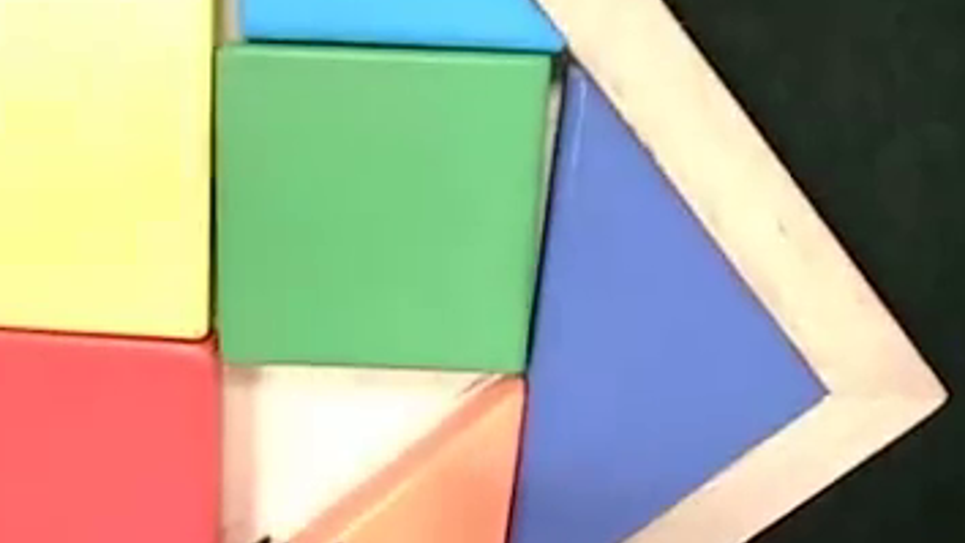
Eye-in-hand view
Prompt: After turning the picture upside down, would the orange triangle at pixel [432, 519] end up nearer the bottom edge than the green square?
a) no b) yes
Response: a

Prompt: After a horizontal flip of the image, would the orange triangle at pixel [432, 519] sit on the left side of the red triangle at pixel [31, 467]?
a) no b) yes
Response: b

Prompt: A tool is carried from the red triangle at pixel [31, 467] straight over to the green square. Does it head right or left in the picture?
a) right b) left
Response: a

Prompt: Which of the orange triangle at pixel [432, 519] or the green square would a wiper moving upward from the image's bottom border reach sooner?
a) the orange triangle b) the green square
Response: a

